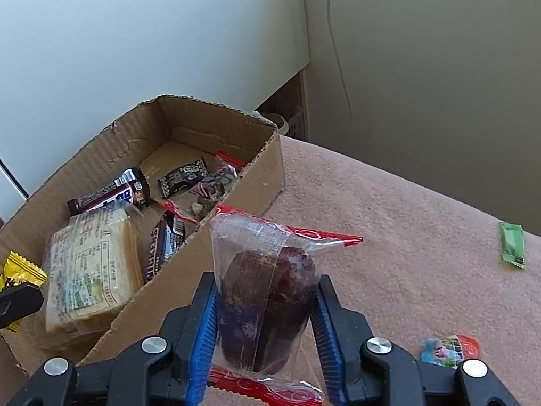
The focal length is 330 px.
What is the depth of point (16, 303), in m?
0.13
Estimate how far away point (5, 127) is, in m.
0.26
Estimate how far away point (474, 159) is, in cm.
57.2
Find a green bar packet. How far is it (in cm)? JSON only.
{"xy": [513, 242], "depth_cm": 21.0}
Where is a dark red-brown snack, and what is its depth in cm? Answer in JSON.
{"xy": [267, 290], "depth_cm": 9.6}
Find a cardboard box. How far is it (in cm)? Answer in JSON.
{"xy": [166, 131], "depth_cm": 35.6}
